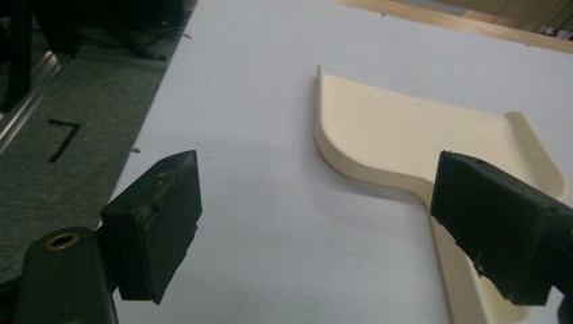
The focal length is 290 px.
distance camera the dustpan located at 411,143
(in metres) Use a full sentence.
The depth of the dustpan located at 411,143 is 0.215 metres.
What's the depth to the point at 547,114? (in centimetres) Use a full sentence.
The camera is separated from the point at 547,114 by 28.6 centimetres.
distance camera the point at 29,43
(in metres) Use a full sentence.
Measured from the camera, the point at 29,43 is 0.935 metres away.
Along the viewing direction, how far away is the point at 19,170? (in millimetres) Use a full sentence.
The z-distance from the camera to the point at 19,170 is 805 millimetres.
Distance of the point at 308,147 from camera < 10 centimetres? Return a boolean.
False
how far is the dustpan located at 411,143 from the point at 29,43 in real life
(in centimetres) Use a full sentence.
The segment joining the point at 29,43 and the dustpan located at 411,143 has a length of 122.3 centimetres.
